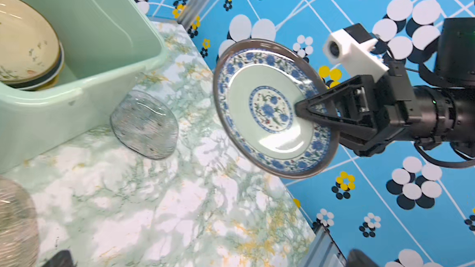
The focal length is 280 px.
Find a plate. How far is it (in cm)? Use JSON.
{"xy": [263, 79], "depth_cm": 30.8}
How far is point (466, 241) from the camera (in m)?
0.58
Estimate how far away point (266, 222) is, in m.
0.63
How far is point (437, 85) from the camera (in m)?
0.31
